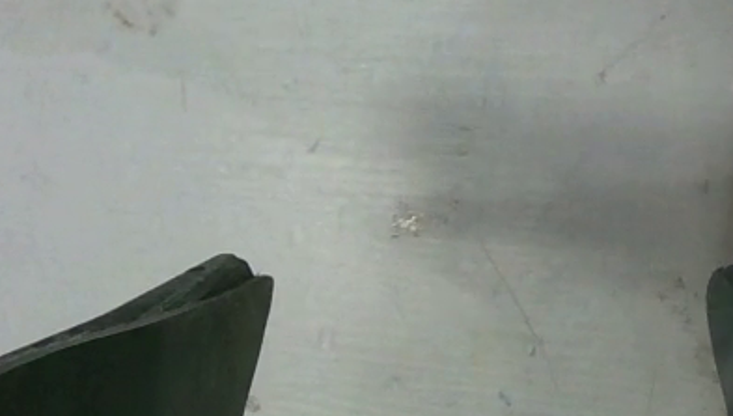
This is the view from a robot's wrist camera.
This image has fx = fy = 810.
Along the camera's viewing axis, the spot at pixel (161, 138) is 21.4 cm out.
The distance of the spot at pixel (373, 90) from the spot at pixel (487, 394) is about 8.1 cm.
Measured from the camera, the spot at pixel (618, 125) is 17.1 cm away.
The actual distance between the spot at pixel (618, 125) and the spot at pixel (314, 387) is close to 10.7 cm.
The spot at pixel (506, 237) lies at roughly 18.9 cm from the camera.
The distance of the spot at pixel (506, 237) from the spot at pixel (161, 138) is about 9.1 cm.
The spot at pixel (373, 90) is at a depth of 18.9 cm.
